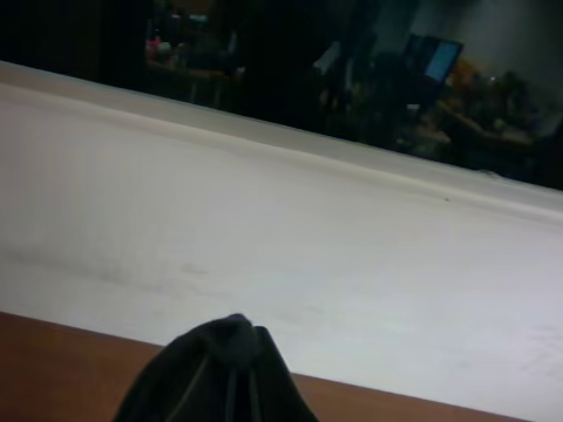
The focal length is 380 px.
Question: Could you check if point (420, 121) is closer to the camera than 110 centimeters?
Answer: Yep

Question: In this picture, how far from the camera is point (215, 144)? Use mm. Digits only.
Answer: 444

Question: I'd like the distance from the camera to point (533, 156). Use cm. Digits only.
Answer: 54

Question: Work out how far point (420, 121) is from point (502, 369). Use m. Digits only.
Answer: 0.42

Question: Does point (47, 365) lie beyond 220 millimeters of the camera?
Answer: Yep

